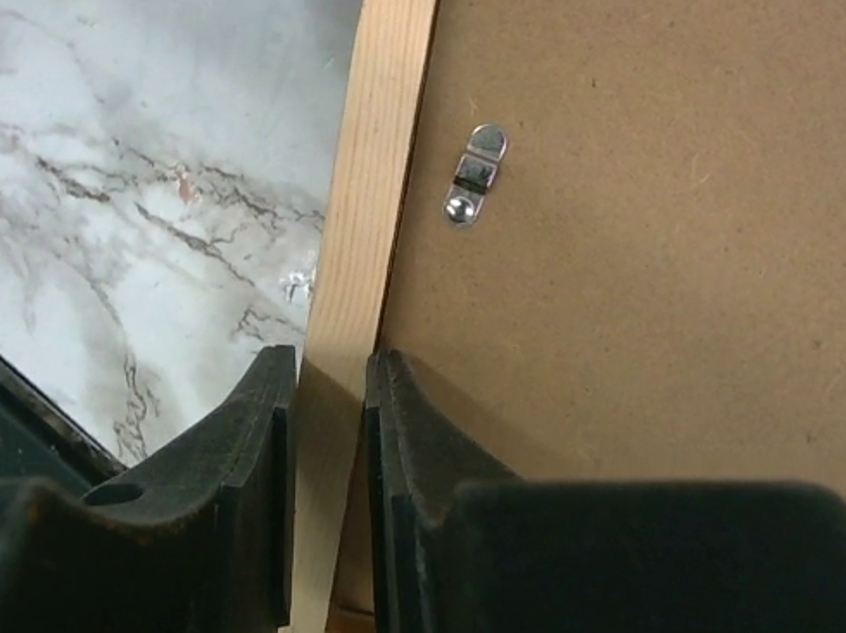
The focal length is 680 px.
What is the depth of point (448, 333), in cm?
15.0
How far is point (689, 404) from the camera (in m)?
0.15
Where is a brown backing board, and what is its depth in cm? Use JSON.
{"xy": [674, 297], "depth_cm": 14.5}
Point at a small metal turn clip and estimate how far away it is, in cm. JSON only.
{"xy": [477, 168], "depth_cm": 14.4}
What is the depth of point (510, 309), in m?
0.15
